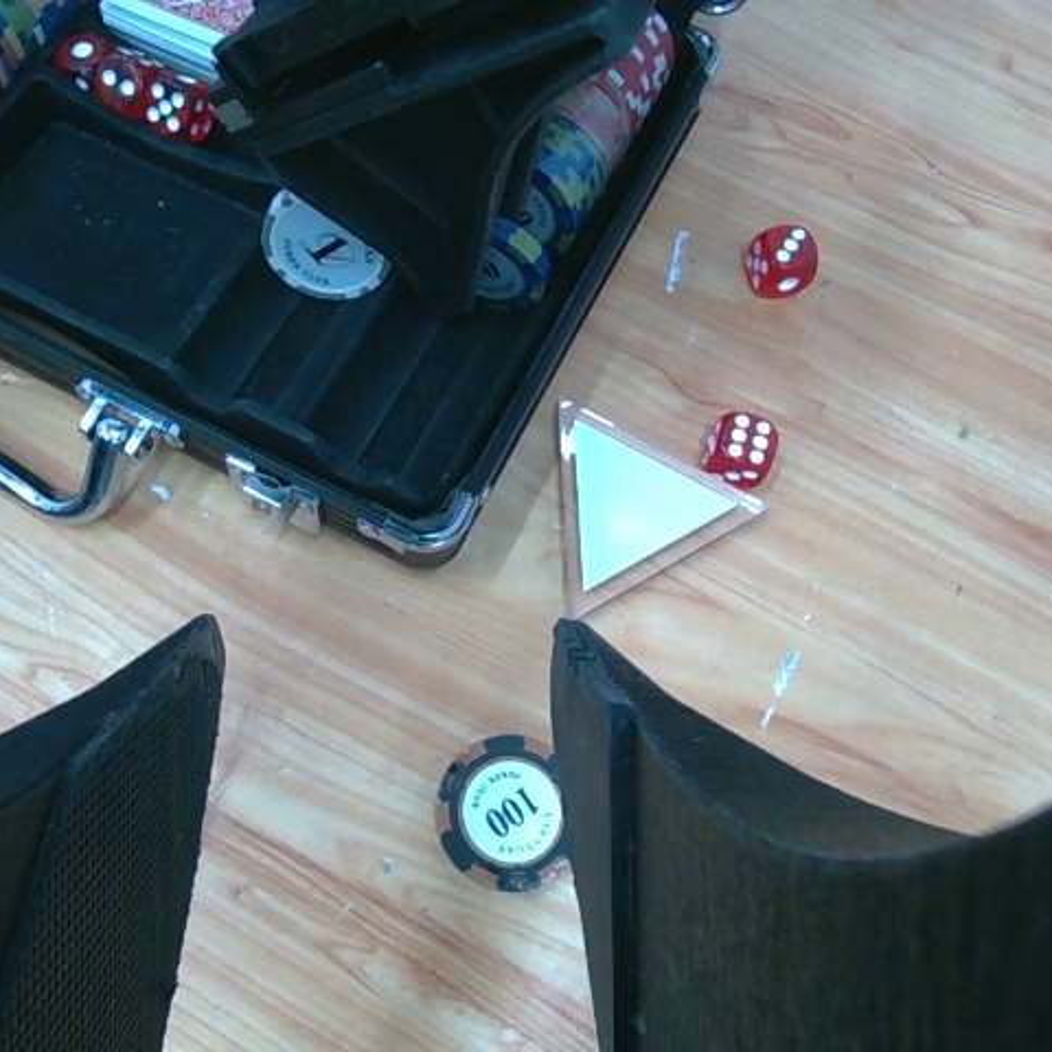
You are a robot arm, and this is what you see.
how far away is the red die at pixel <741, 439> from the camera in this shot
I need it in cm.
The range from the camera to the red die at pixel <741, 439> is 27.8 centimeters.
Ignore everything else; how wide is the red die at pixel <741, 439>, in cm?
The red die at pixel <741, 439> measures 2.0 centimeters across.
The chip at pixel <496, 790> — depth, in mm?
In this image, the depth of the chip at pixel <496, 790> is roughly 251 millimeters.
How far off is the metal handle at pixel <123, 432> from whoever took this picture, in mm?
The metal handle at pixel <123, 432> is at a depth of 258 millimeters.
